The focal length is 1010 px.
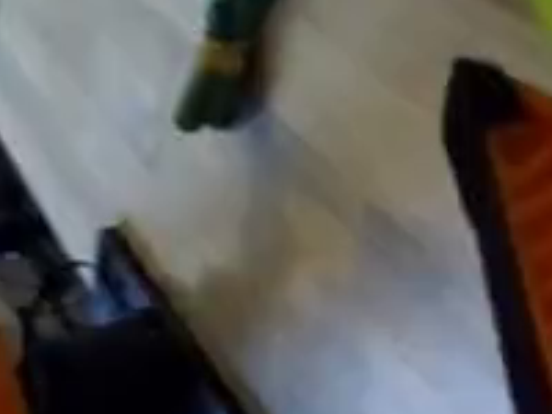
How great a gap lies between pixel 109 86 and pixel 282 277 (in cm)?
21.5

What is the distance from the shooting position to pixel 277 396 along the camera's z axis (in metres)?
0.483

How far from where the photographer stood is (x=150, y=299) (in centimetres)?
57.0

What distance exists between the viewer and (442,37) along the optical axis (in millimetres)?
356

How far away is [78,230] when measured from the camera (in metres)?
0.687

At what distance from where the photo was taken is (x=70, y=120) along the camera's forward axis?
0.683 metres

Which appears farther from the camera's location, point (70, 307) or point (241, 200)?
point (70, 307)

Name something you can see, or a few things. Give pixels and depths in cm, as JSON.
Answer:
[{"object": "small green vegetable", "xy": [235, 26], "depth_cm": 43.2}]

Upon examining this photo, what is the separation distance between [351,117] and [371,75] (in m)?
0.021

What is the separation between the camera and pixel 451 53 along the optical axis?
0.354 meters

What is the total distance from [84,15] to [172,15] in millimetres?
134

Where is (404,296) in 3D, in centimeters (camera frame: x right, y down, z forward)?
(4.7, 3.3, 39.3)

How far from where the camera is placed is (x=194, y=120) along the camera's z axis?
0.461m

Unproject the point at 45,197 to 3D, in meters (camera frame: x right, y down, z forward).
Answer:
(-0.172, -0.007, 0.744)

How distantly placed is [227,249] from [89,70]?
0.652 feet

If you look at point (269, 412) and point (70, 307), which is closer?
point (269, 412)

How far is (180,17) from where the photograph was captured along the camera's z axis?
52.4cm

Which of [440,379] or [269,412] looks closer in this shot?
[440,379]
